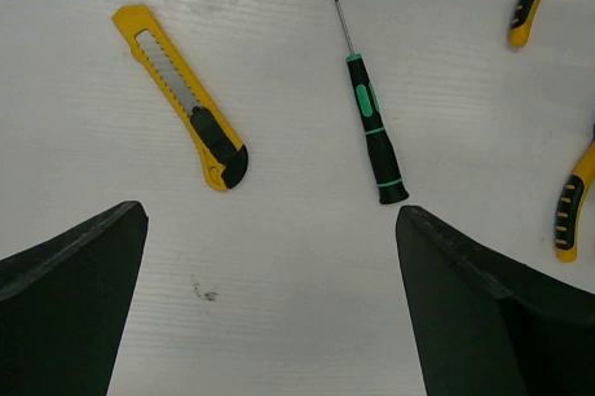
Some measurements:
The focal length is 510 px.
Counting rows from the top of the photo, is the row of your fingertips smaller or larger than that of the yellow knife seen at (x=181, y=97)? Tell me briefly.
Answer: The row number is larger for the fingertips.
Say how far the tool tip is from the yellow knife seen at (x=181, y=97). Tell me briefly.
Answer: Around 7.2 inches, I'd say.
